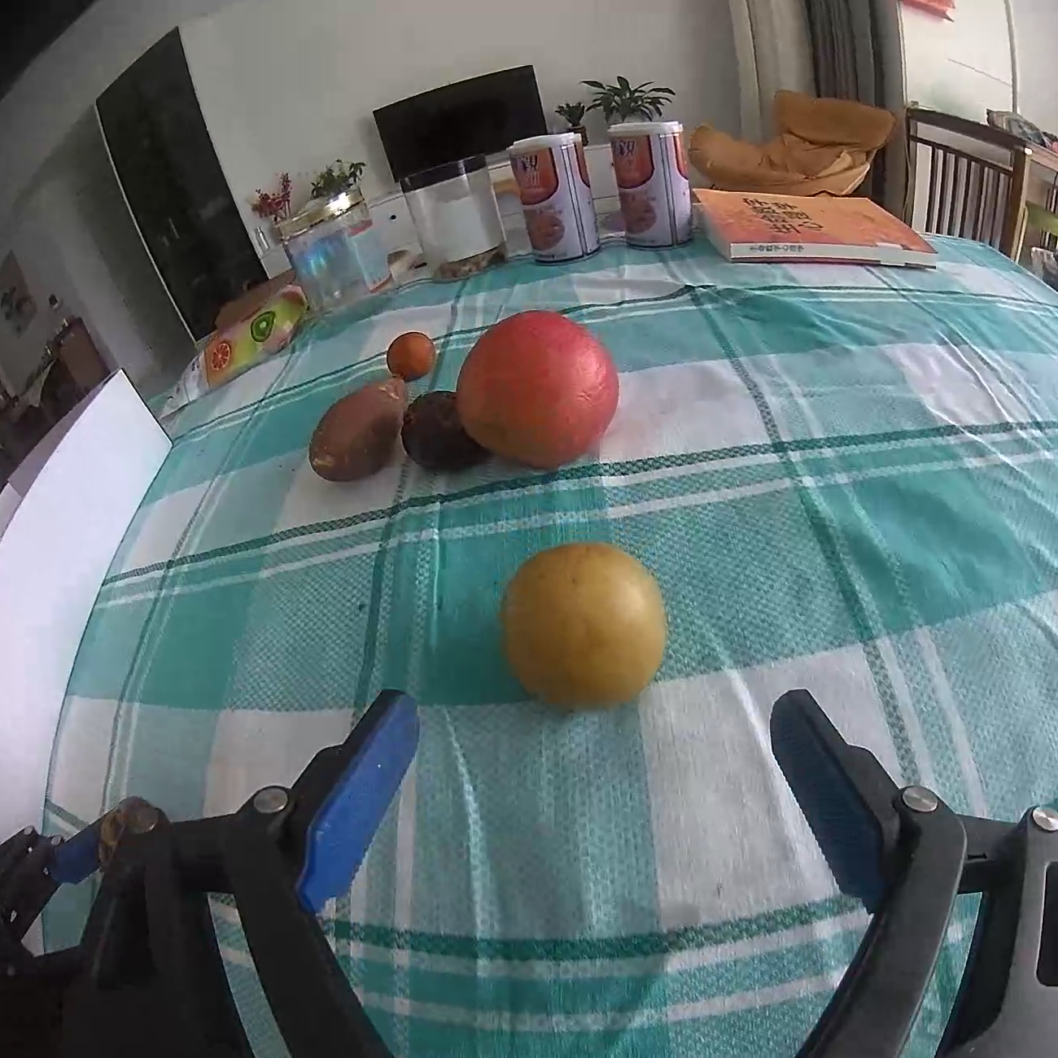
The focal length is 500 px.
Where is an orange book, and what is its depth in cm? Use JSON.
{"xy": [749, 225], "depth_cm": 33.7}
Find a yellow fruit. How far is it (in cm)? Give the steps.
Position in the image: (582, 608)
Endpoints: (576, 544), (591, 707)
Size in the image = √((591 - 576)² + (707 - 544)²) = 164 px
True size ≈ 4.5 cm
Distance from the camera = focal length · true size / size in the image = 500 · 4.5 / 164 = 13.7 cm
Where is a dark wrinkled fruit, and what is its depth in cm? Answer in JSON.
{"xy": [437, 439], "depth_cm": 21.8}
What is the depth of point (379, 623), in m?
0.181
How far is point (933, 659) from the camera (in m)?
0.137
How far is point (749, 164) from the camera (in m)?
1.380
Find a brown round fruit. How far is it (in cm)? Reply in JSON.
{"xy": [410, 358], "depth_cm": 28.2}
